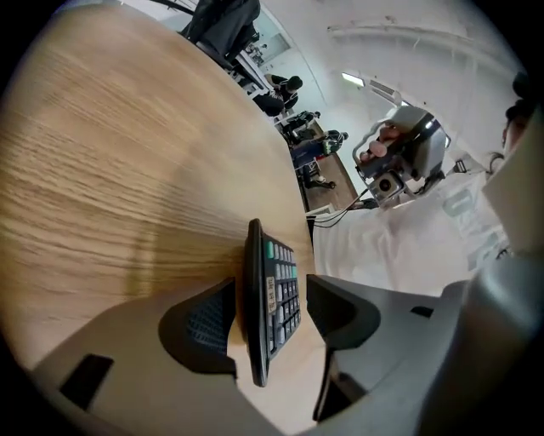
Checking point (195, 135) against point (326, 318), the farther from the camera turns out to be point (195, 135).
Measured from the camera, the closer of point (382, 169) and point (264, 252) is point (264, 252).
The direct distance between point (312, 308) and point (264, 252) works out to 5 cm.
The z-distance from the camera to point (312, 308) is 8 cm.
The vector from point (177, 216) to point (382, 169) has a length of 24 cm.
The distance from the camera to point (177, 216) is 9 cm.
